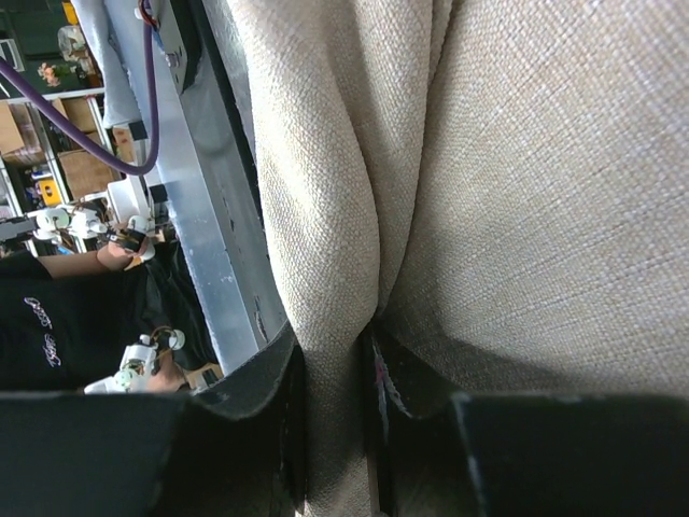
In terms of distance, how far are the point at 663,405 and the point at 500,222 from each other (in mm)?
56

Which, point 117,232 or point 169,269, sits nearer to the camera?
point 117,232

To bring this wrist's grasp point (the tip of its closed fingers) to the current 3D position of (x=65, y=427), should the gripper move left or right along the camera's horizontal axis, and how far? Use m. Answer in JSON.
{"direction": "left", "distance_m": 0.020}

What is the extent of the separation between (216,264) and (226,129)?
0.653ft

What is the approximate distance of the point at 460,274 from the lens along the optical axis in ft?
0.330

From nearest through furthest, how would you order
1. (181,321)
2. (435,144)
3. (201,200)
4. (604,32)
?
(604,32), (435,144), (201,200), (181,321)

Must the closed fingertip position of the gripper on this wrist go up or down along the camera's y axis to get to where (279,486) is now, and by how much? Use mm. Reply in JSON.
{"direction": "down", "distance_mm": 23}

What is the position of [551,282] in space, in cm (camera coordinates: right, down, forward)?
(3.9, 0.4, 7.8)

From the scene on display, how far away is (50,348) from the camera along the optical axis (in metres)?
0.814

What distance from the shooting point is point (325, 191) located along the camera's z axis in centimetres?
9.6

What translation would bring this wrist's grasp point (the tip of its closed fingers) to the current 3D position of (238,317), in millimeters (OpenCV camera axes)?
(-99, 35, 260)

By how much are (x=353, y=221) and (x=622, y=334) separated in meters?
0.056

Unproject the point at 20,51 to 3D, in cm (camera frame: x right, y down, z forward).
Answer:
(-265.5, -171.9, 344.4)

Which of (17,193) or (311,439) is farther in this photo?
(17,193)

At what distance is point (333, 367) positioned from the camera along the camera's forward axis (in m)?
0.106

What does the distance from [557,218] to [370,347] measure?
0.177 feet

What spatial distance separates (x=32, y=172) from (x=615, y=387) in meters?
3.468

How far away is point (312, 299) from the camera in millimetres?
102

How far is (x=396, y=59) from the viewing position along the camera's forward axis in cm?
8.7

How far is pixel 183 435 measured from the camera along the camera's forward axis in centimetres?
4.0

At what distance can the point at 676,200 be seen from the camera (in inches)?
2.28

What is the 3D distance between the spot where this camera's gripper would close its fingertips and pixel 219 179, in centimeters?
19.8

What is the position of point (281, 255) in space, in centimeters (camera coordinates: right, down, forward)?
(-1.5, -0.1, 10.6)

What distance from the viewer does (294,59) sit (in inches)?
3.67

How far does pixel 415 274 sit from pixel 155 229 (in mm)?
929

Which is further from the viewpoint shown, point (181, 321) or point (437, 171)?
point (181, 321)

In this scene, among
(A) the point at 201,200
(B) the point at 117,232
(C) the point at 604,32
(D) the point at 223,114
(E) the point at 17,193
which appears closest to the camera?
(C) the point at 604,32
